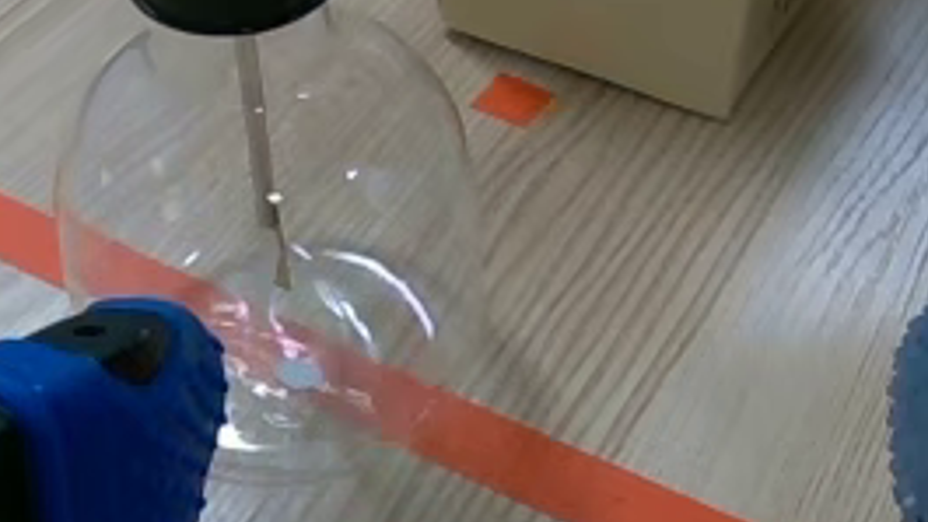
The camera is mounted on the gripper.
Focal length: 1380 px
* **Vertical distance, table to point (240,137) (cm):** 8.9
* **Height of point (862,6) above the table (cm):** 0.0
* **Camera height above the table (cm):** 26.7
